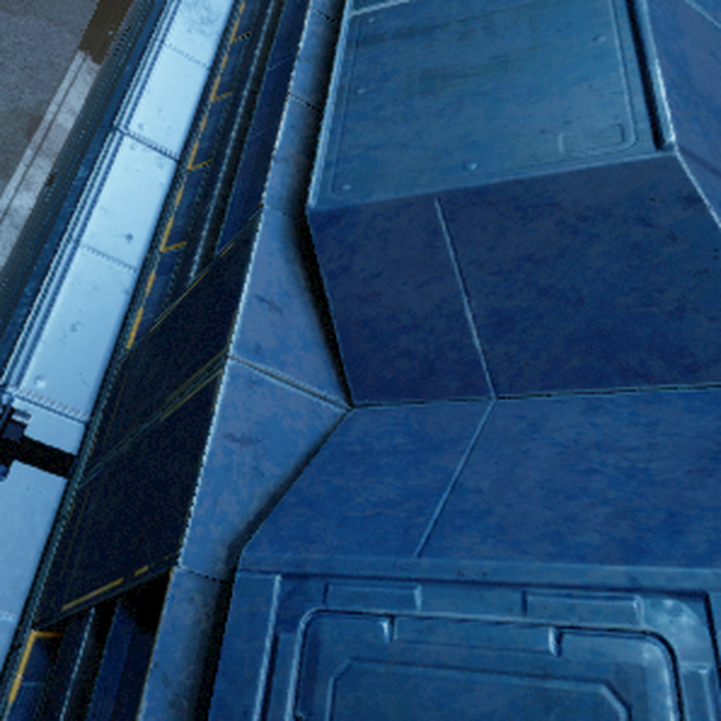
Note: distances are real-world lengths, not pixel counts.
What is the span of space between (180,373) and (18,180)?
16493mm

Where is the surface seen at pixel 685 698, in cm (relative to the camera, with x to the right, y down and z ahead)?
(47, 49, 129)

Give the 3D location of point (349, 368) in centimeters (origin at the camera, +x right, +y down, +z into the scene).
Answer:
(-4, 1, 205)

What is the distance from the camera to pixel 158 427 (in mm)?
2162

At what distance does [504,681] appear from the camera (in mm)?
1366

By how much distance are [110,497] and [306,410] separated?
2.43 feet

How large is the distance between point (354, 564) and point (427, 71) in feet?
4.86

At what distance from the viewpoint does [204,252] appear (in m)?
2.69

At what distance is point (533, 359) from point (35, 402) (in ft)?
6.40

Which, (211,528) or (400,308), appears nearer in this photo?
(211,528)

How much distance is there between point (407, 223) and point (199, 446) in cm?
78

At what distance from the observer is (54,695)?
6.63ft

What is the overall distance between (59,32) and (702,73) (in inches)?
799

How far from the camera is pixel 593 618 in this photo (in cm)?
138

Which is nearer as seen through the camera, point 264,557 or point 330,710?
point 330,710

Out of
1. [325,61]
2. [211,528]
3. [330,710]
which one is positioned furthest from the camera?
[325,61]

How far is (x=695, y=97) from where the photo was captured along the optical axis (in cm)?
205

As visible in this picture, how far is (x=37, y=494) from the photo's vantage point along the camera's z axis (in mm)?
2799

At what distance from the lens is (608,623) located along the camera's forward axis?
4.49 feet

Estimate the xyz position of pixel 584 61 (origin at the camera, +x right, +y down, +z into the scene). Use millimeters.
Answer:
(597, -818, 2102)

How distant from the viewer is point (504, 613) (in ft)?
4.66

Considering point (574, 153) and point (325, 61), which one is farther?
point (325, 61)

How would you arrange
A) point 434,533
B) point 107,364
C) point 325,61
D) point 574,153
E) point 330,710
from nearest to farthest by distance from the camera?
point 330,710, point 434,533, point 574,153, point 325,61, point 107,364
